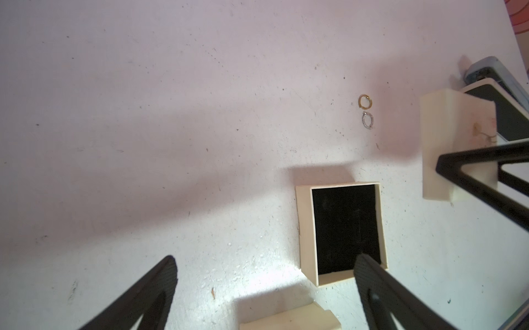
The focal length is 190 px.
To reach the open box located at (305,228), the hand has to go right.
In this image, the depth of the open box is roughly eighteen centimetres.
